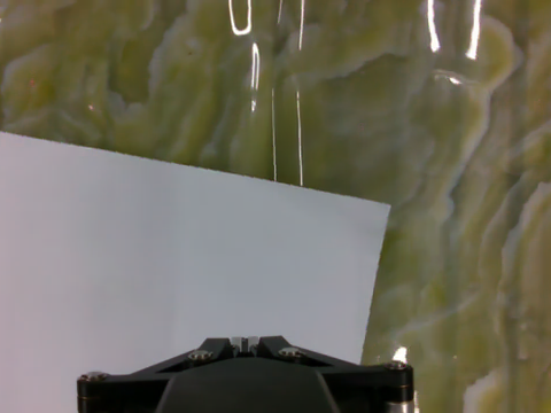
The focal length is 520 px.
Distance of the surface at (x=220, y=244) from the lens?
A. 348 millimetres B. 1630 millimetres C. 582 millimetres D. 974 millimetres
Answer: A. 348 millimetres
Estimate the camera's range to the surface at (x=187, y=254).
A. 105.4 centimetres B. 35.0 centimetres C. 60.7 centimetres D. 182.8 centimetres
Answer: B. 35.0 centimetres
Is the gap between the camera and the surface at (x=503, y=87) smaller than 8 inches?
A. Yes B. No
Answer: B. No
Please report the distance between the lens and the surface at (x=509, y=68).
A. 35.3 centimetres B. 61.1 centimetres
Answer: A. 35.3 centimetres
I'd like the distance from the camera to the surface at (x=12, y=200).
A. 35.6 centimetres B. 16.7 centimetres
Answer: A. 35.6 centimetres
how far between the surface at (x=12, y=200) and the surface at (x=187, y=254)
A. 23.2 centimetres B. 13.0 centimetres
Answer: B. 13.0 centimetres
